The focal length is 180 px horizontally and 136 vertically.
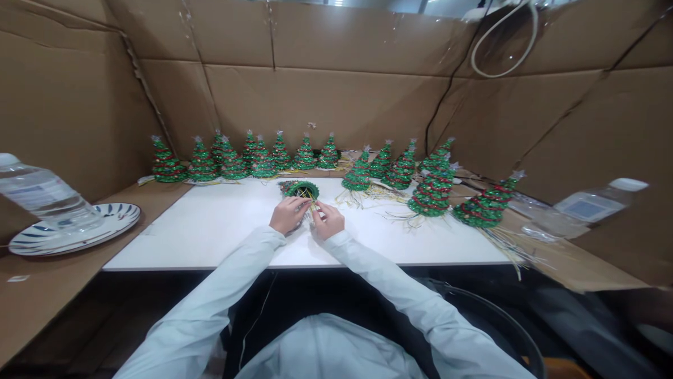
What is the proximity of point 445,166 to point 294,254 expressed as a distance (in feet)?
1.724

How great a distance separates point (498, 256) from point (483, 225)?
107 mm

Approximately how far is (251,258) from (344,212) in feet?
0.935

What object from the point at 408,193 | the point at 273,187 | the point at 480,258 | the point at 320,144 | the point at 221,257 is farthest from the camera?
the point at 320,144

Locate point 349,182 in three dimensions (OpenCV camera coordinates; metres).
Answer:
(0.042, -0.032, 0.632)

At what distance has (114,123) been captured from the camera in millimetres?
417

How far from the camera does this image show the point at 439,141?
89.3 cm

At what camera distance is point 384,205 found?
0.572m

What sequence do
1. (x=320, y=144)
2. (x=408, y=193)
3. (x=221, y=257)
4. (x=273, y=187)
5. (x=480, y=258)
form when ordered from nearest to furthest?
(x=221, y=257) < (x=480, y=258) < (x=273, y=187) < (x=408, y=193) < (x=320, y=144)

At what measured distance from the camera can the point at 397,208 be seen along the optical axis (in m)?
0.566

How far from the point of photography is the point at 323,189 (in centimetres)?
63.2

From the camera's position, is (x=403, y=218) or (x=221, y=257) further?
(x=403, y=218)

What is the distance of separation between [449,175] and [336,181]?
14.04 inches

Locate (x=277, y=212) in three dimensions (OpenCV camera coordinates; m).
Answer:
(-0.131, 0.068, 0.380)

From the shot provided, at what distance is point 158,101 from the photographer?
0.550 meters

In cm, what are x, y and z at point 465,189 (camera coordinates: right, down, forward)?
(46.9, 0.0, 73.0)

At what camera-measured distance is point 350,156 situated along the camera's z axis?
103.7 cm

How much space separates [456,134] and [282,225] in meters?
0.850

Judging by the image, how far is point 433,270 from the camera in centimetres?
97.3

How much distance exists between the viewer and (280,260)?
0.341m

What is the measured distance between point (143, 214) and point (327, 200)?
1.625 feet

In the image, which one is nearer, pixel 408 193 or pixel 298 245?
pixel 298 245

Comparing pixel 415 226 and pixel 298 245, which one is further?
pixel 415 226
